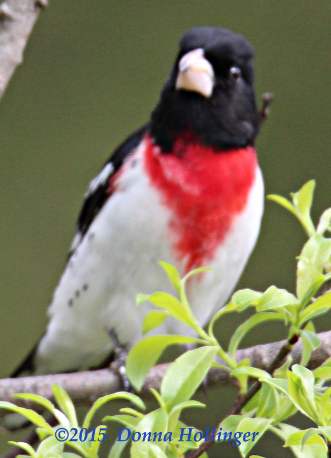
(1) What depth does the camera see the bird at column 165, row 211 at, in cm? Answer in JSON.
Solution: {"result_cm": 32.7}
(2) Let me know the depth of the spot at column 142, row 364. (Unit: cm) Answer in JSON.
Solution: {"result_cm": 22.2}
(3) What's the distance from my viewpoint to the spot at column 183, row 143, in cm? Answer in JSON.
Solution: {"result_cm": 32.9}
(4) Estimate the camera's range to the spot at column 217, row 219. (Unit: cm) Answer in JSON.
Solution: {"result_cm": 33.1}
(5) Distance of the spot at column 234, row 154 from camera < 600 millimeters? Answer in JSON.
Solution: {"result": true}
